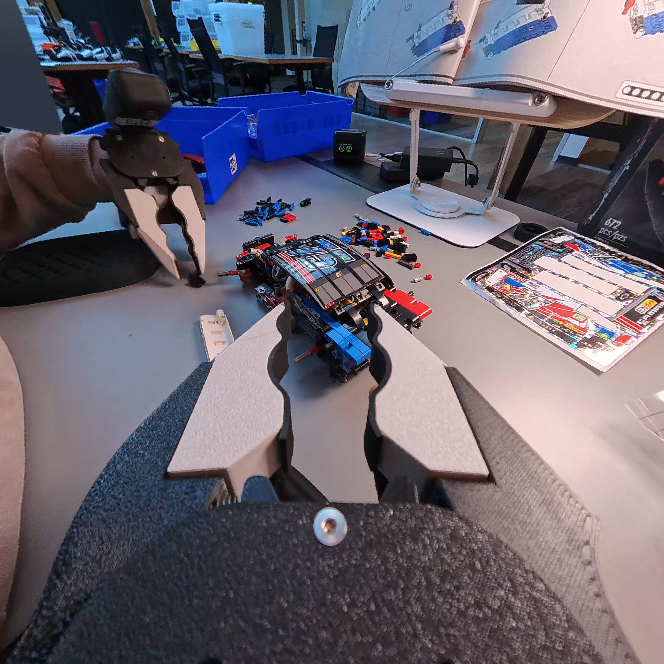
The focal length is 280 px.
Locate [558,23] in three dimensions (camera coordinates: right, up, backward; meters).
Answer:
(0.222, 0.302, -0.273)

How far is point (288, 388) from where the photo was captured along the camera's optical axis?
240 mm

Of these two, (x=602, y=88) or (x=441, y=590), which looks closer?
(x=441, y=590)

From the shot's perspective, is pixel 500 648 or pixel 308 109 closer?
pixel 500 648

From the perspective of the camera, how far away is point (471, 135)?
3.724 m

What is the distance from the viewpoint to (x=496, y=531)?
0.052m

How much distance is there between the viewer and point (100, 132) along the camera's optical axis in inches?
19.21

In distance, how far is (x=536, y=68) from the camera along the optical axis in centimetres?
28.8

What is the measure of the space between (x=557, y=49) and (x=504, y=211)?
22.8cm

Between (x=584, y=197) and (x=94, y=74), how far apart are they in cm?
402.4

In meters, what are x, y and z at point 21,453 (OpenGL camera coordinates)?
(-0.220, -0.086, -0.198)

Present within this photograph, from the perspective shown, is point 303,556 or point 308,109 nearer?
point 303,556

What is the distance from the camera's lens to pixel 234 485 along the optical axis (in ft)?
0.210

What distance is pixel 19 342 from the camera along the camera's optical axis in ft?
0.902

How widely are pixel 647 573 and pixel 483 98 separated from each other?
1.445 feet

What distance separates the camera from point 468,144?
3.399 metres

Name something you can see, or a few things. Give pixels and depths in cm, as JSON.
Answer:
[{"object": "sticker sheet", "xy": [574, 298], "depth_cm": 30.1}, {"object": "booklet stand", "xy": [442, 212], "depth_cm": 46.3}, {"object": "pins", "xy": [195, 282], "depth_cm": 33.7}]

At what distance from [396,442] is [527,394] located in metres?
0.226
